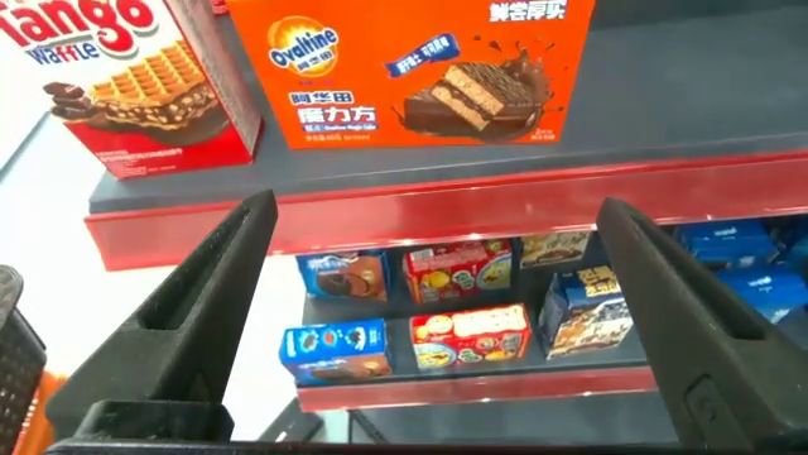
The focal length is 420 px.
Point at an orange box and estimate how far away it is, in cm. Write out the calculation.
Pixel: (413, 71)
Edge pixels: (258, 74), (575, 74)
Size in pixels = 575 − 258 = 317 px
Real size ≈ 16.8 cm
Distance from the camera = focal length × real size ÷ size in pixels = 420 × 16.8 ÷ 317 = 22.3 cm
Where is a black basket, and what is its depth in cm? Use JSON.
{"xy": [20, 343], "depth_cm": 29.6}
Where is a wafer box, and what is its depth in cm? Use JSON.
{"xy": [144, 87], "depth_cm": 22.1}
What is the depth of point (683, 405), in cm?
8.5
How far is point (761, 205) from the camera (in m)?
0.25
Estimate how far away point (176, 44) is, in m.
0.20
